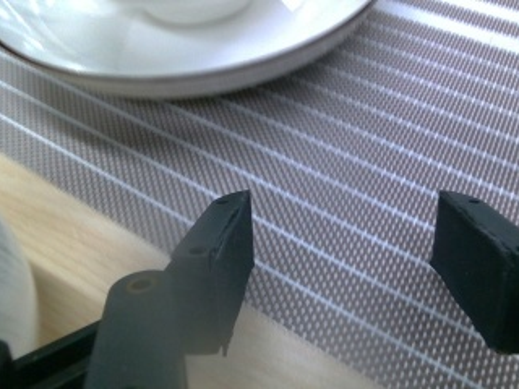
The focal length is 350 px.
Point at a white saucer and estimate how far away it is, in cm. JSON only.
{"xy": [132, 54], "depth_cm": 15.0}
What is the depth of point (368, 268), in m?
0.11
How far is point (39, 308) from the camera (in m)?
0.11
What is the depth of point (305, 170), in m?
0.13
